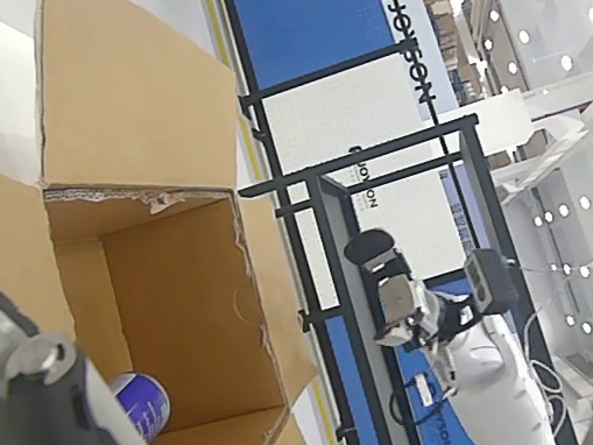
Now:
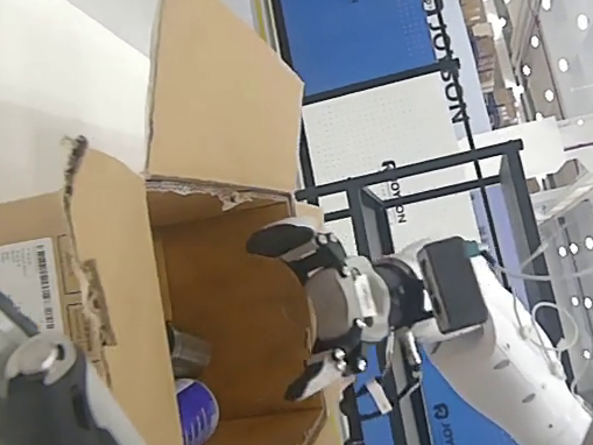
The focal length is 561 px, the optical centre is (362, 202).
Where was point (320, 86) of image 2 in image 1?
[279, 77]
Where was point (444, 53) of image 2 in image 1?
[404, 33]
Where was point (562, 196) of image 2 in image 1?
[533, 167]
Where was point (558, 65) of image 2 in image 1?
[519, 37]
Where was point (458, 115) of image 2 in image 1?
[423, 96]
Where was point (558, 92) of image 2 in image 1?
[521, 64]
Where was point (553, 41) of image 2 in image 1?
[513, 13]
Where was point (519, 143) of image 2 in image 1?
[473, 118]
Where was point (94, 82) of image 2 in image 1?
[12, 90]
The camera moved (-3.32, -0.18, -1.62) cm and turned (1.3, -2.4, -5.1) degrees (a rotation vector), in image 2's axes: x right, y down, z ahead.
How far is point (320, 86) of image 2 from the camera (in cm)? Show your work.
In image 1: (279, 77)
Lens distortion: small
With the camera's turn undone = (279, 77) rotated by (-1.3, 2.4, 5.1) degrees = (314, 85)
Disparity in x = 314 - 320 = -6 px, too small to triangulate
Depth by eye: about 354.6 cm
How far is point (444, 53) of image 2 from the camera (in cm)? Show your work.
In image 1: (404, 33)
Lens distortion: small
With the camera's turn undone = (404, 33) rotated by (-1.3, 2.4, 5.1) degrees = (442, 51)
Disparity in x = 442 - 444 = -2 px, too small to triangulate
Depth by eye: about 347.4 cm
